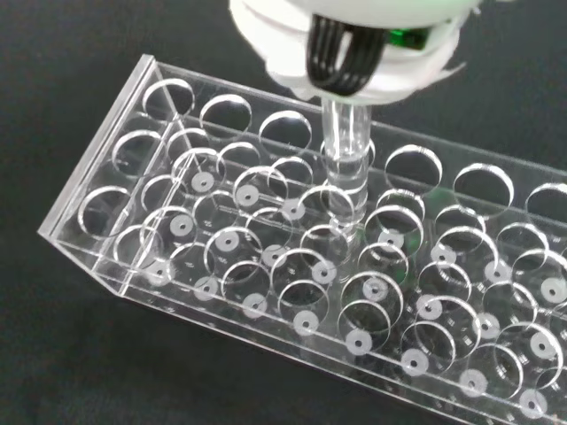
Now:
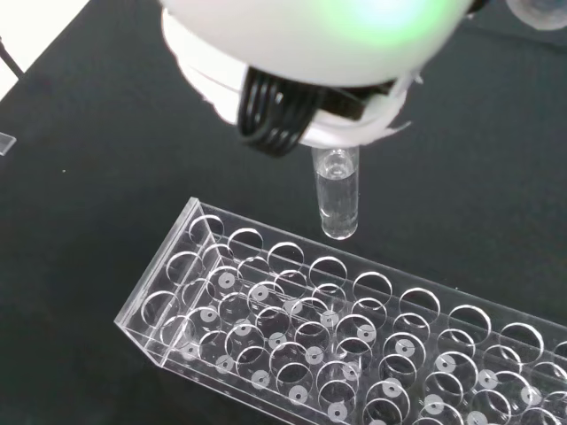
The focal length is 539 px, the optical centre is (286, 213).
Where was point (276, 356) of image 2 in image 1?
[277, 273]
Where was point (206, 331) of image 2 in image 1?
[179, 246]
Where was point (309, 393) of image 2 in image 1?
[323, 319]
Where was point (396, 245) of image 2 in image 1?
[423, 127]
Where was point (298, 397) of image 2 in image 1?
[305, 325]
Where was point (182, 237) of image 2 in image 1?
[133, 111]
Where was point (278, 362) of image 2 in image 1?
[279, 281]
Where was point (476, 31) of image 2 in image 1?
out of view
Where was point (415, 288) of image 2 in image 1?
[476, 164]
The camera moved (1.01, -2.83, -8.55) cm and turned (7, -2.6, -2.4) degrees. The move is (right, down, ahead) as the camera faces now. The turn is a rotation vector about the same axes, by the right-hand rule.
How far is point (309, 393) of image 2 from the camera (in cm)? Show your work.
Match in image 1: (323, 319)
Lens distortion: small
Corrected for the turn = (323, 319) rotated by (-7, 2.6, 2.4) degrees = (343, 392)
Parallax in x = 343 - 309 = 34 px
Pixels from centre = 343 - 286 = 57 px
Depth = (focal length * move right - pixels from centre * move ahead) / parallax = (539 * 1.01 - 57 * (-8.55)) / 34 = (544.39 - (-487.35)) / 34 = 1031.74 / 34 = 30.3 cm
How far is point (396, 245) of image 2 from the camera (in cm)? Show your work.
Match in image 1: (423, 127)
Lens distortion: small
Corrected for the turn = (423, 127) rotated by (-7, 2.6, 2.4) degrees = (450, 199)
Parallax in x = 450 - 396 = 54 px
Pixels from centre = 450 - 286 = 164 px
Depth = (focal length * move right - pixels from centre * move ahead) / parallax = (539 * 1.01 - 164 * (-8.55)) / 54 = (544.39 - (-1402.2)) / 54 = 1946.59 / 54 = 36.0 cm
